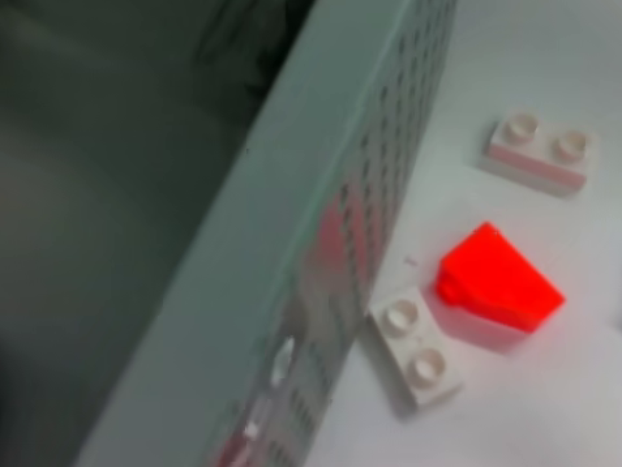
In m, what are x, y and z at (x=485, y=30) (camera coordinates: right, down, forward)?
(0.060, -0.070, 0.273)

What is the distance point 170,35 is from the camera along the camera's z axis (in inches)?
10.88

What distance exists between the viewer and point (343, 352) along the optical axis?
0.671 ft

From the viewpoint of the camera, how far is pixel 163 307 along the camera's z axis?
0.258 feet

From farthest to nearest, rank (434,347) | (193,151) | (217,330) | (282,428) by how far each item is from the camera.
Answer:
(193,151) > (434,347) > (282,428) > (217,330)

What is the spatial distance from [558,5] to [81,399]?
0.665 ft

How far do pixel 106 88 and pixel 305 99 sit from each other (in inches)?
7.85

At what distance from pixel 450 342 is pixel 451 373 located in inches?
0.57

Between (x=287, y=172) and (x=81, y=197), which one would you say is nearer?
(x=287, y=172)

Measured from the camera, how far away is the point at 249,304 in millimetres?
79

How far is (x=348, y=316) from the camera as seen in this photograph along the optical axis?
19.1 centimetres

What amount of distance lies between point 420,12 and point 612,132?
0.427 ft

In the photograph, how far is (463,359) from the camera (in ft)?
0.763

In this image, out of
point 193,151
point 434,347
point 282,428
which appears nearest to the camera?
point 282,428

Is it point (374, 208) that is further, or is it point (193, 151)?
point (193, 151)

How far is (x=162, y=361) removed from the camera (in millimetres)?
77

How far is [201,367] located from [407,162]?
143mm

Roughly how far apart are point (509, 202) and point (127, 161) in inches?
4.87

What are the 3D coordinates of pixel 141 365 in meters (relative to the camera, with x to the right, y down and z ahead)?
(-0.016, 0.013, 0.077)

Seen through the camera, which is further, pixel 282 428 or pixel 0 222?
pixel 0 222

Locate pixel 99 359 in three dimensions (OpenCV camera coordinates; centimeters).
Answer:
(-6.2, 3.7, 23.7)

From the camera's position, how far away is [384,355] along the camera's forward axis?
9.21 inches

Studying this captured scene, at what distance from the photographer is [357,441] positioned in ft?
0.742
